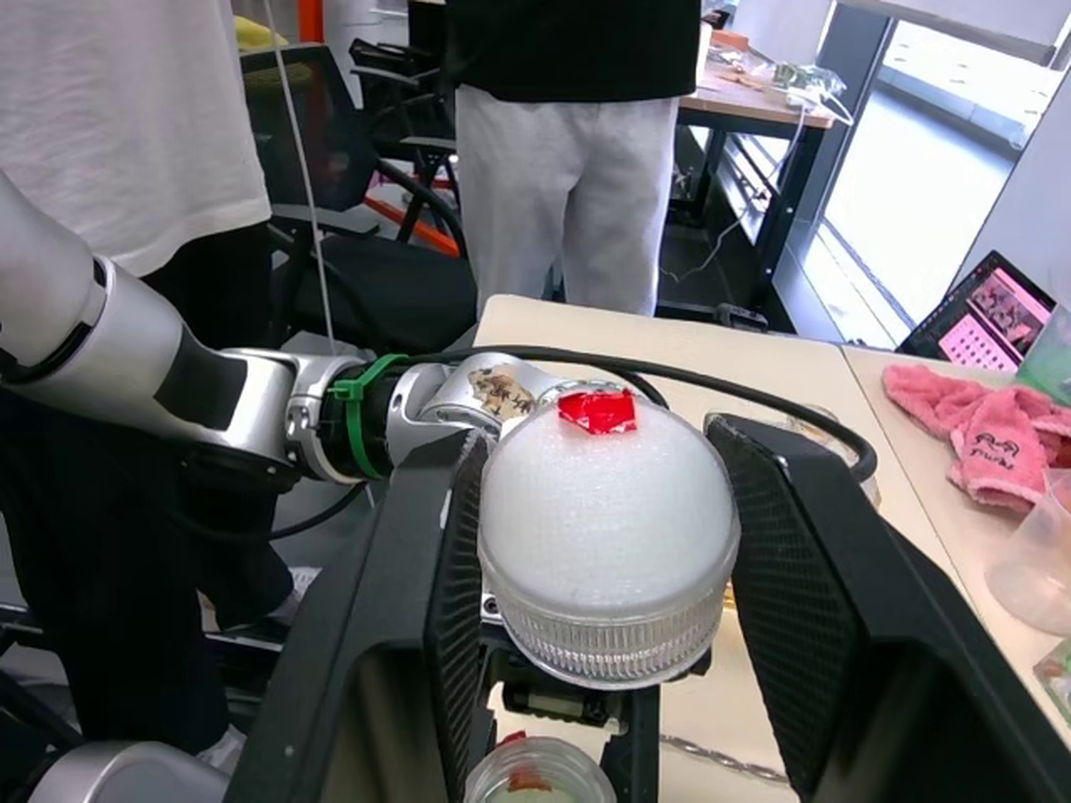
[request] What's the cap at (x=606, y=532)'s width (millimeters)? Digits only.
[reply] 33
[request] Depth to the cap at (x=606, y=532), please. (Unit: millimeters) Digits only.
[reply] 82
